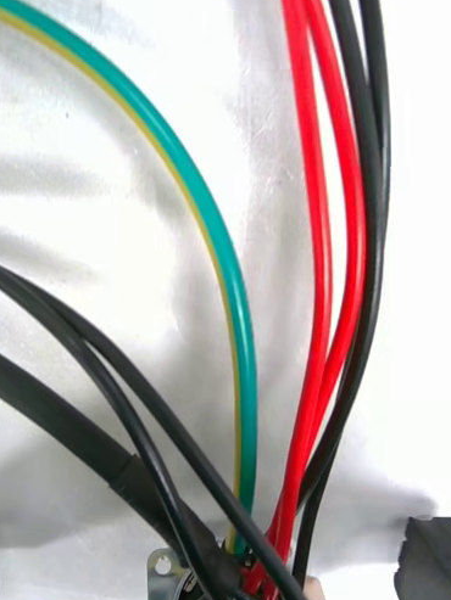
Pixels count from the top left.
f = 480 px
<question>Tell me the distance between the camera and the point at column 217, row 251. [metres] Return JSON.</question>
<answer>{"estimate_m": 0.078}</answer>
<question>what's the real distance the point at column 215, row 355 to the point at column 352, row 366
[metres] Return JSON.</question>
<answer>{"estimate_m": 0.027}</answer>
<question>Determine whether the point at column 352, row 366 is located at a distance greater than 0.06 metres from the camera. Return JSON.</question>
<answer>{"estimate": true}</answer>
<question>More than 0.19 metres between the camera and the point at column 89, row 519? Return JSON.</question>
<answer>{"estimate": false}</answer>
<question>Is the point at column 356, row 234 in front of the point at column 271, row 482, as seen from the camera? Return JSON.</question>
<answer>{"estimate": true}</answer>
<question>what depth is the point at column 215, row 355 at
[metres] Return JSON.</question>
<answer>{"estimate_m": 0.095}</answer>
<question>What's the straight distance from the point at column 89, row 519 over to the point at column 356, row 234, in metres? Return JSON.</question>
<answer>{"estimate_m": 0.083}</answer>
